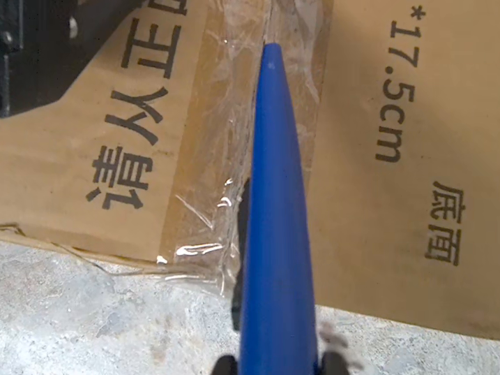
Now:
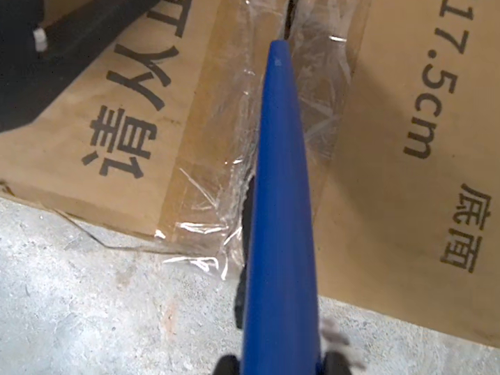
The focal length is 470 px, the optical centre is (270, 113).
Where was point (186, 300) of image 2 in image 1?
hidden
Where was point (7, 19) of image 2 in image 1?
moved
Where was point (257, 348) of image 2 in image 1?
on the gripper
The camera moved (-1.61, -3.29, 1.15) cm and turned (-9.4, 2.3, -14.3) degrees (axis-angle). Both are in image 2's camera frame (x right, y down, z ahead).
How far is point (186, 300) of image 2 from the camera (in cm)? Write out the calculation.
In image 1: hidden, so can't triangulate
Estimated depth: about 33.6 cm
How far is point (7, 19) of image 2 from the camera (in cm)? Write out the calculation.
In image 1: it moved, so can't triangulate
Estimated depth: about 10.7 cm
